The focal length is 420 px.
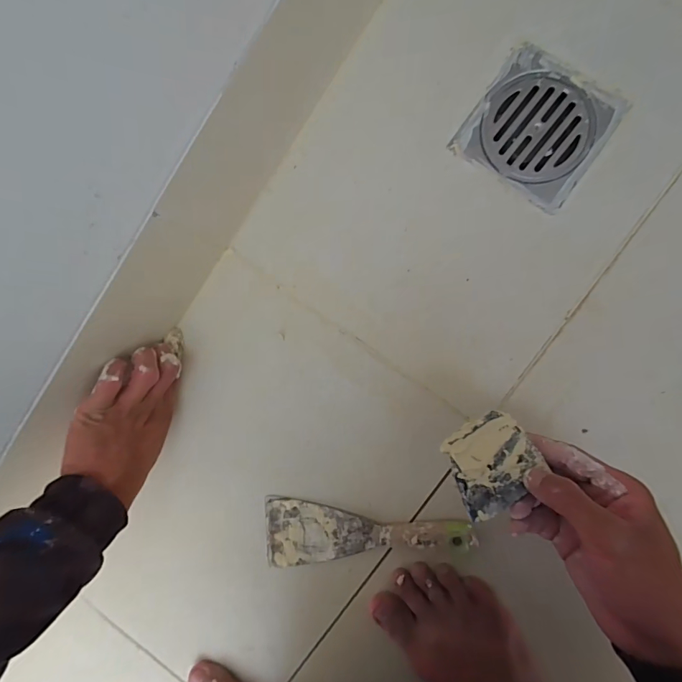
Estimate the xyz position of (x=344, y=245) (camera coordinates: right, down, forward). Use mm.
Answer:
(4, -93, 410)

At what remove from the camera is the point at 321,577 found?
452 millimetres

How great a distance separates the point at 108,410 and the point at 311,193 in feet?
0.886

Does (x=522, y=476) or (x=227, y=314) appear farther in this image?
(x=227, y=314)

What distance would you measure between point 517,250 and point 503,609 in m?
0.331

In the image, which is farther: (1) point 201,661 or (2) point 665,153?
(1) point 201,661

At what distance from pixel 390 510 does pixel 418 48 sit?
1.465 feet

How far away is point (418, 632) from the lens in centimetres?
39.4

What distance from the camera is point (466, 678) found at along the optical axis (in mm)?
369

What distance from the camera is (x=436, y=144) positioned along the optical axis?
0.403 metres

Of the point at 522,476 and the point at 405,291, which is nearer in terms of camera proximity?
the point at 522,476

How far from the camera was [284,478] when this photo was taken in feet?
1.396

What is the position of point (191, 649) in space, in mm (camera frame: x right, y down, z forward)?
(-157, 324, 445)

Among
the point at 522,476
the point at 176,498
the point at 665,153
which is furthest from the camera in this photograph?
the point at 176,498

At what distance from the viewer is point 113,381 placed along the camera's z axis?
13.69 inches

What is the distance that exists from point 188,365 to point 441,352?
255 mm

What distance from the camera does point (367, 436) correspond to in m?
0.420

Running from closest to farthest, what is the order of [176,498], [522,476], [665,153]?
[522,476] < [665,153] < [176,498]

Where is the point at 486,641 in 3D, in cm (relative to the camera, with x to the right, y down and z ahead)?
(13.0, 26.8, 37.8)

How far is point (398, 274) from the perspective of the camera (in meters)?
0.408

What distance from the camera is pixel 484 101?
15.51 inches

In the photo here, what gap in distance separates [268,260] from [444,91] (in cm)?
23.1

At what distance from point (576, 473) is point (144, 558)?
16.72 inches
